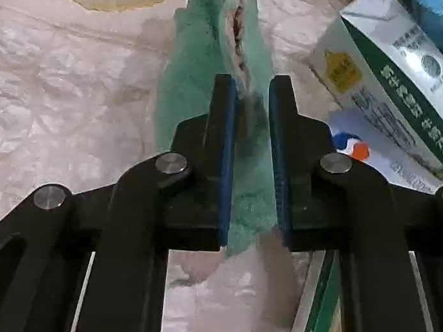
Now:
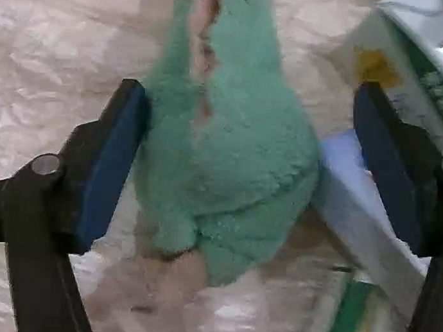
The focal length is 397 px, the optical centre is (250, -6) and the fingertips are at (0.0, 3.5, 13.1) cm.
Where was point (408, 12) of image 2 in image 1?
[363, 19]
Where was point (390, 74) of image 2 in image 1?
[353, 71]
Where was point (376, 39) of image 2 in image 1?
[340, 43]
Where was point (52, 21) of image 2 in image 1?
[71, 44]
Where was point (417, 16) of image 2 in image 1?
[372, 21]
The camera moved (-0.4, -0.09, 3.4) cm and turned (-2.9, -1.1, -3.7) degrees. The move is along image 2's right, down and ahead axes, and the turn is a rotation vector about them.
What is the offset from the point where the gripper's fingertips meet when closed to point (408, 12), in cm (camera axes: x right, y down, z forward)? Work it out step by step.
In image 1: (363, 19)
Lens distortion: too large to triangulate
Depth by eye ≈ 13.6 cm
Right of the camera ≈ 5.7 cm
Down from the camera ≈ 0.7 cm
Offset = (right, down, depth) - fingertips = (5.7, 0.7, 13.6) - (0.0, 3.5, 13.1) = (5.7, -2.8, 0.5) cm
Between the fingers? no
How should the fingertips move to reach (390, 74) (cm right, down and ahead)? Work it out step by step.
In image 1: (353, 71)
Lens distortion: too large to triangulate
Depth by eye ≈ 14.1 cm
Right of the camera ≈ 5.3 cm
Down from the camera ≈ 3.0 cm
Offset = (right, down, depth) - fingertips = (5.3, 3.0, 14.1) - (0.0, 3.5, 13.1) = (5.3, -0.5, 1.0) cm
Between the fingers? no
